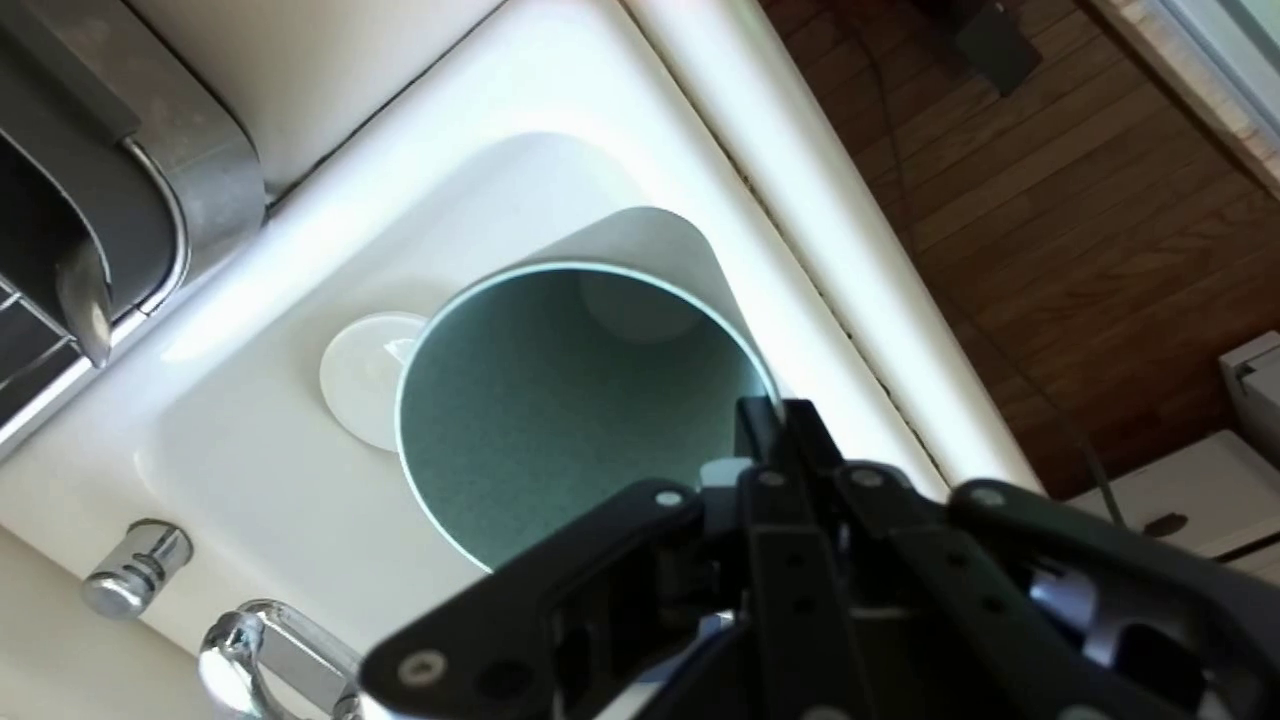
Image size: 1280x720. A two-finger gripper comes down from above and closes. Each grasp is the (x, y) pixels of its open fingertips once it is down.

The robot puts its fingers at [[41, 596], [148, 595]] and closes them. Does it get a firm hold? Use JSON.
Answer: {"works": false, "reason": "slips"}

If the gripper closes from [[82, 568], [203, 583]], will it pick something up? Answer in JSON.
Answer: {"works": true}

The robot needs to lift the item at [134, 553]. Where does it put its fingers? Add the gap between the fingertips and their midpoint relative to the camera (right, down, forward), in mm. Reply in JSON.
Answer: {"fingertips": [[96, 542], [182, 588]], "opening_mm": 61, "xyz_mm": [-347, 138, 503]}

